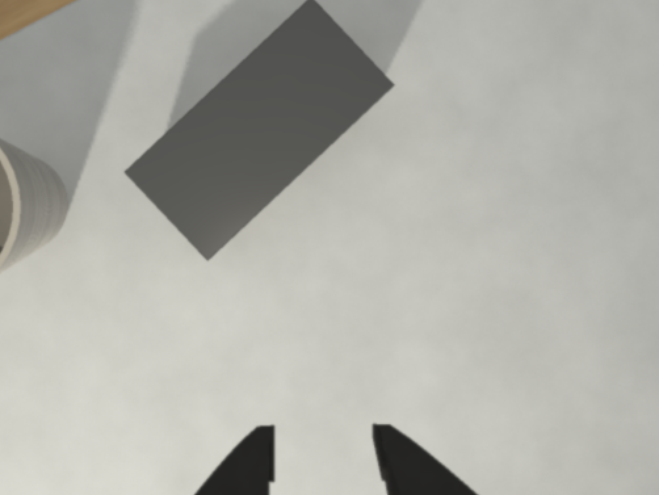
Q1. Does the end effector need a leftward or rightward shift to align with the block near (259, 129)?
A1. left

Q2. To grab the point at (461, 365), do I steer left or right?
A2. right

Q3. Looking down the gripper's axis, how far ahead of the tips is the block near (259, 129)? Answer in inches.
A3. 5.3 in

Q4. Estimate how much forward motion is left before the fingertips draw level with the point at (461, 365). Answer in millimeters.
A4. 154 mm

